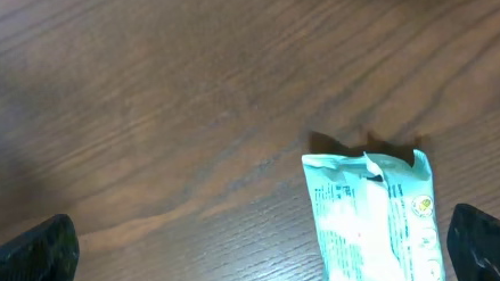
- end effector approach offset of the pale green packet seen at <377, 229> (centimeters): 9.7
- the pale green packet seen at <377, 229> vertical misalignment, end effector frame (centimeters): down 8.5
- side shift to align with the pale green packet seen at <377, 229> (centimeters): right 7.3
